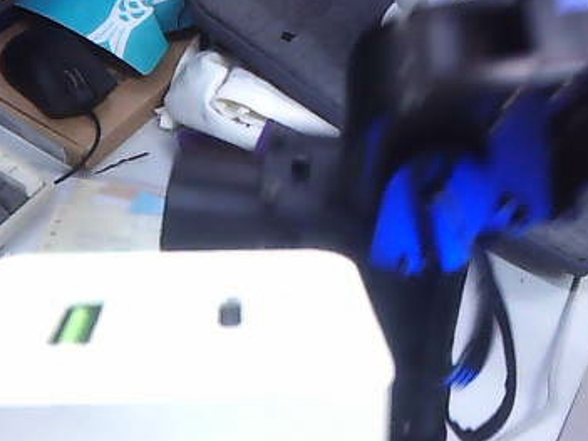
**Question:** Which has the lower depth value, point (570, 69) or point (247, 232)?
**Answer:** Point (570, 69).

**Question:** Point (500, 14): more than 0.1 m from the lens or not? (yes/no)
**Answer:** Yes.

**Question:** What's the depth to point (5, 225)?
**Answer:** Approx. 0.580 m.

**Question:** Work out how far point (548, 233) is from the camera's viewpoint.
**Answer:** Approx. 0.617 m.

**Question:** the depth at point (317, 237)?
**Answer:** Approx. 0.270 m.

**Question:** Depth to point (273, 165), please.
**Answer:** Approx. 0.271 m.

